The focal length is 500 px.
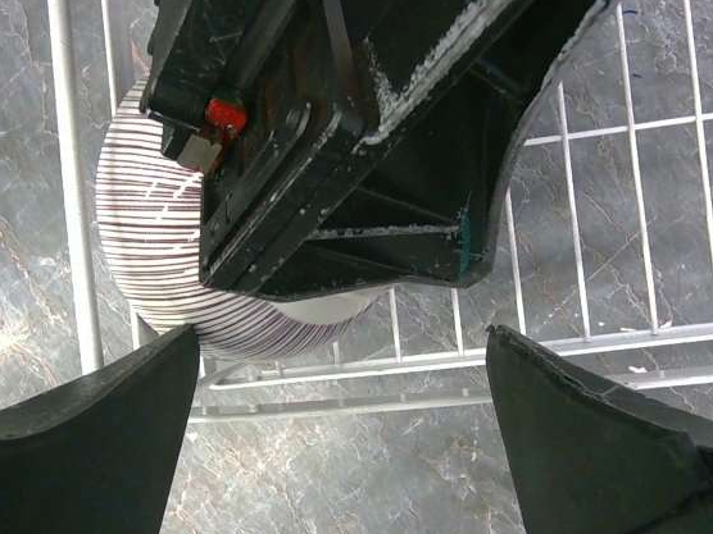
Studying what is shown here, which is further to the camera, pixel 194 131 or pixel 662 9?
pixel 662 9

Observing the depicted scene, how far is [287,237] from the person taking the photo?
0.088 metres

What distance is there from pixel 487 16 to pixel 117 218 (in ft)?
0.338

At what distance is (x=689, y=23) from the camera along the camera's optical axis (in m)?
0.247

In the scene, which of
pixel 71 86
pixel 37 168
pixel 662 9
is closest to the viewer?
pixel 71 86

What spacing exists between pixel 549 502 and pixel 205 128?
0.106m

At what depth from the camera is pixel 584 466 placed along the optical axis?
89 mm

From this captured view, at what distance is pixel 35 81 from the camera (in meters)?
0.280

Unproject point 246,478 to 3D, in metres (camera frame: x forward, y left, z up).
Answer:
(0.261, 0.058, -0.113)

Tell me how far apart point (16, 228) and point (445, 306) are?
0.242 meters

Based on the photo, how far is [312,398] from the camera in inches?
10.19

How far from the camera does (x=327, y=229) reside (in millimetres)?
98

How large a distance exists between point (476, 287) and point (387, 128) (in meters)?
0.193

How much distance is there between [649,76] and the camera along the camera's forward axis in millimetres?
250

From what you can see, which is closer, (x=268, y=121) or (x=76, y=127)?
(x=268, y=121)

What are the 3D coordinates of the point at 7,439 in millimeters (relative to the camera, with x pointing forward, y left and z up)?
(67, 48, -24)

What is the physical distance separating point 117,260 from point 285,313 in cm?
4.6

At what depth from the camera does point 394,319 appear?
0.837 ft

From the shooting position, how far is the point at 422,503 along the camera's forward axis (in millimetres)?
252

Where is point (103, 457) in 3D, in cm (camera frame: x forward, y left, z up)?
(8.9, 4.6, -3.5)

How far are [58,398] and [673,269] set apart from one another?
0.862 ft

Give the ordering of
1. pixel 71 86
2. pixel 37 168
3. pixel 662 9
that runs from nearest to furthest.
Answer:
pixel 71 86, pixel 662 9, pixel 37 168

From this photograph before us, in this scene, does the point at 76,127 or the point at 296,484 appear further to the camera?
the point at 296,484
